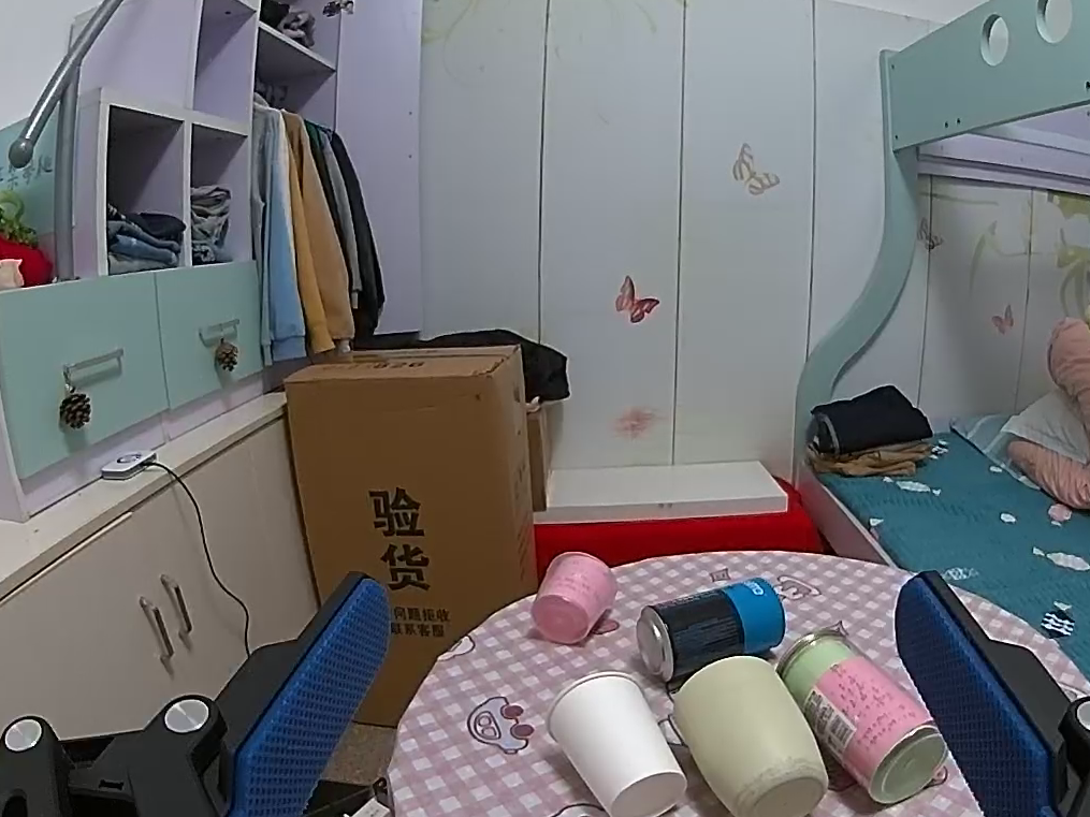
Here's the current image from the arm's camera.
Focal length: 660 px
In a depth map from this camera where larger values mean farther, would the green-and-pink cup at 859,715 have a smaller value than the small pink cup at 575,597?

yes

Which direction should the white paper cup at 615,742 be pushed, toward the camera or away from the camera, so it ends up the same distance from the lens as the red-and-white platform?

away from the camera

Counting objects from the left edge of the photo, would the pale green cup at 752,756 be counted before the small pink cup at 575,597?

no

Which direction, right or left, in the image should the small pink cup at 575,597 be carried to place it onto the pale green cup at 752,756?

right

